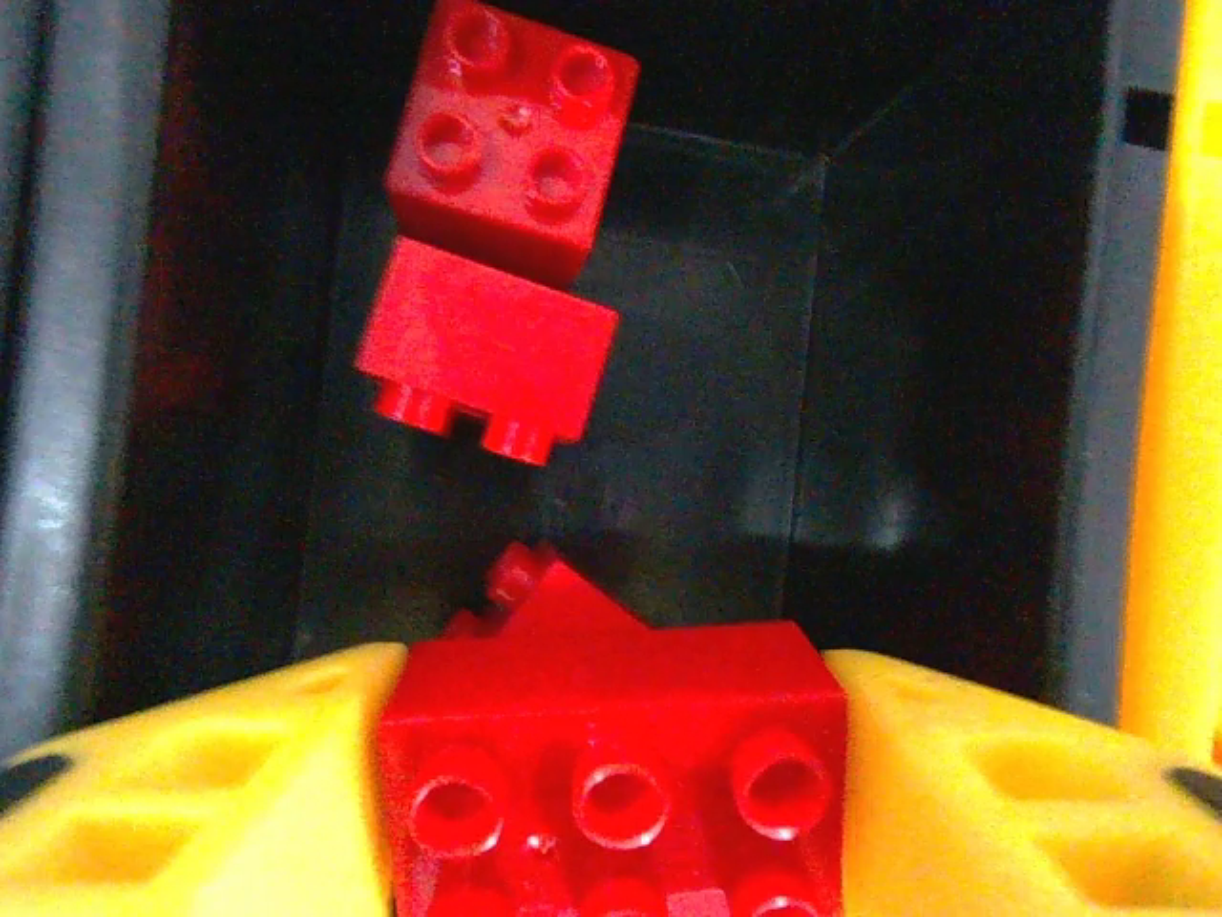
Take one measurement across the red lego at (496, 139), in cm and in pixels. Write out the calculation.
True size ≈ 3.1 cm
Edges: (406, 113), (612, 172)
Size in the image = √((612 - 406)² + (172 - 113)²) = 214 px
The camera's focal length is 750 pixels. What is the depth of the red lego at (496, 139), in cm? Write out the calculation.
Distance from the camera = focal length · true size / size in the image = 750 · 3.1 / 214 = 10.9 cm
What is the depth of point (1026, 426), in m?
0.09
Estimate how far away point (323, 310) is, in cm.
13.7
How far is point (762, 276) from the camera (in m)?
0.16
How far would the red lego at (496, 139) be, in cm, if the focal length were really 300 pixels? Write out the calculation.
Distance from the camera = focal length · true size / size in the image = 300 · 3.1 / 214 = 4.3 cm
